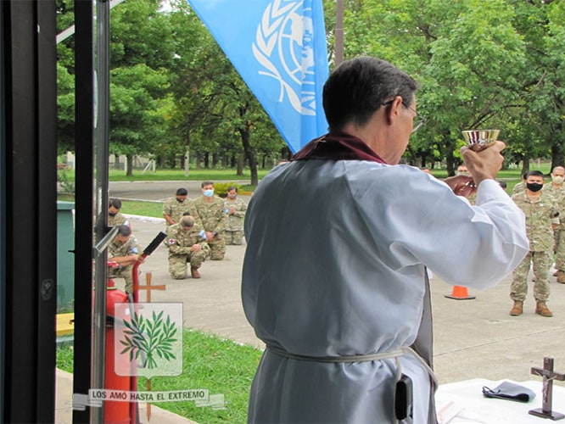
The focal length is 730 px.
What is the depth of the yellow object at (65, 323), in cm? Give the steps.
Edges: (64, 313), (64, 336)
Physical span ~ 18.5 cm
Apparent span = 336 - 313 = 23 px
Depth = focal length * physical span / apparent span = 730 * 18.5 / 23 = 587.2 cm
